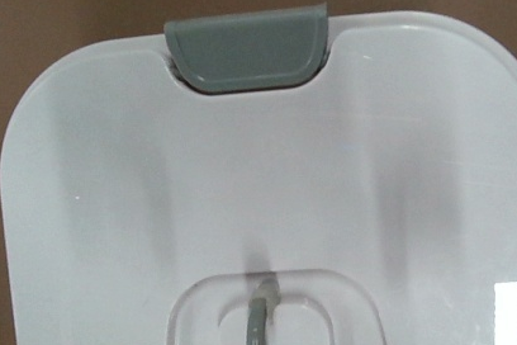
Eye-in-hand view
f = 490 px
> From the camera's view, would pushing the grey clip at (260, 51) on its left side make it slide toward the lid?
yes
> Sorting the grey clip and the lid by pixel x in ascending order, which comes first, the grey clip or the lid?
the grey clip
